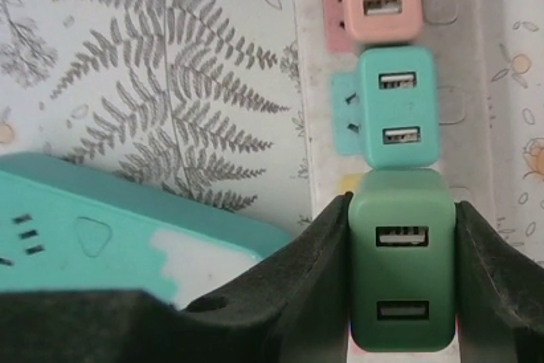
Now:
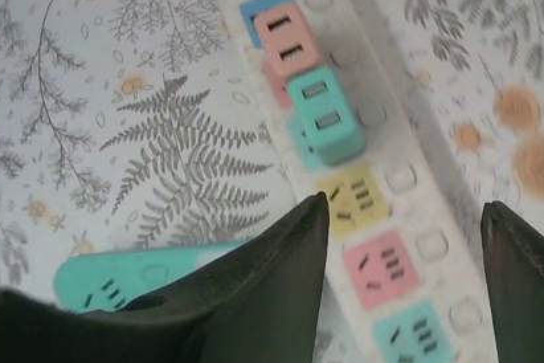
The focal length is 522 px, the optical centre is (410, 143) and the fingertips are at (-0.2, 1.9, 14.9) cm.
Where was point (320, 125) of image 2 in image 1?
[389, 139]
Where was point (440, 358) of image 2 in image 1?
out of view
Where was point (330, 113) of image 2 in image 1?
[409, 126]
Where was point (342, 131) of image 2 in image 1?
[417, 157]
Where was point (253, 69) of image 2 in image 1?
out of view
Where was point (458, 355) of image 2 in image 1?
out of view
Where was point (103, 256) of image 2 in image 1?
[26, 174]
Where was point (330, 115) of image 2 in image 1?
[406, 125]
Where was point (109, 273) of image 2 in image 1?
[27, 206]
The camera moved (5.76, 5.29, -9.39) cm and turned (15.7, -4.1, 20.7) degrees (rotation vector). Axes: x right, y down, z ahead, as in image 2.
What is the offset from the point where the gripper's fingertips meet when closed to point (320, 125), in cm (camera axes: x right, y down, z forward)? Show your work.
Match in image 1: (389, 139)
Lens distortion: small
With the camera's turn undone = (389, 139) rotated by (-15.7, 4.1, -20.7) degrees = (452, 283)
Disparity in y = 283 - 125 = 158 px
Pixels from centre = 283 - 143 = 140 px
Depth = (focal length * move down - pixels from centre * move ahead) / disparity = (522 * 5.29 - 140 * (-9.39)) / 158 = (2761.38 - (-1314.6)) / 158 = 4075.98 / 158 = 25.8 cm
Right of the camera = (x - centre x) * depth / focal length = (320 - 410) * 25.8 / 522 = -4.4 cm
Down from the camera = (y - centre y) * depth / focal length = (125 - 143) * 25.8 / 522 = -0.9 cm
Offset = (right, down, depth) - fingertips = (-4.4, -0.9, 25.8) - (-0.2, 1.9, 14.9) = (-4.2, -2.8, 10.9) cm
Between the fingers? no
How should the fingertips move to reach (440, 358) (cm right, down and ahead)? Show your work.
Match in image 1: out of view, so can't triangulate
Depth: about 27.3 cm
Right of the camera = (x - centre x) * depth / focal length = (440 - 410) * 27.3 / 522 = 1.6 cm
Down from the camera = (y - centre y) * depth / focal length = (358 - 143) * 27.3 / 522 = 11.2 cm
Offset = (right, down, depth) - fingertips = (1.6, 11.2, 27.3) - (-0.2, 1.9, 14.9) = (1.8, 9.3, 12.4) cm
Between the fingers? no
